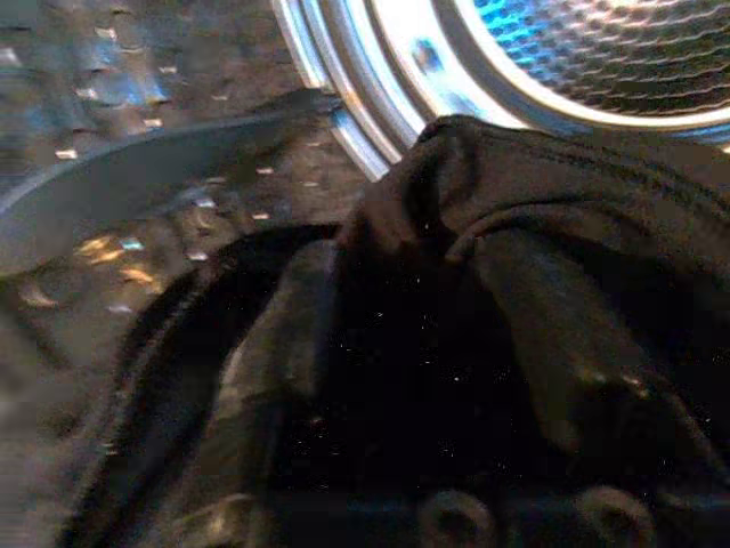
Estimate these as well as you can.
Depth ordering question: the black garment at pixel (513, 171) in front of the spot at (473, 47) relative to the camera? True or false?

True.

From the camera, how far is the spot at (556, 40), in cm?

Approximately 36.7 cm.

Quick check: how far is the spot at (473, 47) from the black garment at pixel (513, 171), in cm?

Approximately 35.4 cm.

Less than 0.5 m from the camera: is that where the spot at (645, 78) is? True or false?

True.

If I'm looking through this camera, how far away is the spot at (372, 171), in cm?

Approximately 44.0 cm.

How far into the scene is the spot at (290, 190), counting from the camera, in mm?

Approximately 396 mm.

